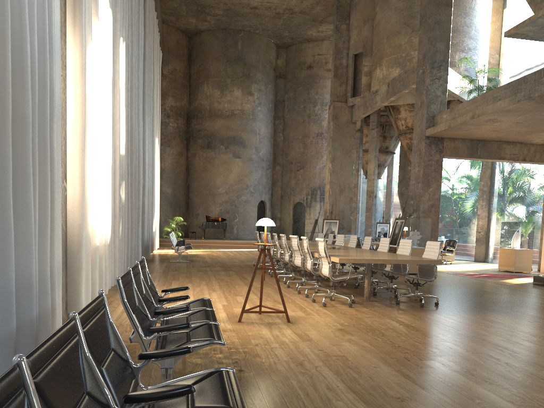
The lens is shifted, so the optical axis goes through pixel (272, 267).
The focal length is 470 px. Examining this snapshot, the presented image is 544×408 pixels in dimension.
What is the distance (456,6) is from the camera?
52.0 feet

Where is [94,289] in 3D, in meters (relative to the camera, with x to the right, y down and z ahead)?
(-2.33, 0.30, 6.11)

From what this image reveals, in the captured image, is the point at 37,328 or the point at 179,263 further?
the point at 179,263

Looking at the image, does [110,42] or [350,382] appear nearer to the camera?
[350,382]

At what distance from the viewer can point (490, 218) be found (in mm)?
33488

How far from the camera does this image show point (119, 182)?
8.14 metres

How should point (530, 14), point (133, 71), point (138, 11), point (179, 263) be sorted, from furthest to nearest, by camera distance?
point (530, 14) → point (179, 263) → point (138, 11) → point (133, 71)

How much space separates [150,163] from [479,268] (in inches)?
443

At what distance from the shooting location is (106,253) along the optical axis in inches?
273

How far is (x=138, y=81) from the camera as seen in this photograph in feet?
36.7

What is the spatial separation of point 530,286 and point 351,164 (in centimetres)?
1093

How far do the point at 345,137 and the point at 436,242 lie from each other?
44.3 ft

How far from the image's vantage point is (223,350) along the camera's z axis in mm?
4407

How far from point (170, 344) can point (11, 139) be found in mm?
1847

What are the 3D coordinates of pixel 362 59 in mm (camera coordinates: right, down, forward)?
(4037, -9243, 20809)

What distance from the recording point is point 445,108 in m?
13.3

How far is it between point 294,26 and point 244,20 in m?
2.62

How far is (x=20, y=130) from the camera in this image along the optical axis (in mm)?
3355

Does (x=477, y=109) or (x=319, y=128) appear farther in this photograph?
(x=319, y=128)

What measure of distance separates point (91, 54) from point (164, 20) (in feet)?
70.2

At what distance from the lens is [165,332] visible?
3018 millimetres

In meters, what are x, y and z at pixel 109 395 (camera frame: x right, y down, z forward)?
(-0.63, 0.50, 1.82)

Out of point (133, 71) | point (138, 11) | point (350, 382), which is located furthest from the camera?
point (138, 11)
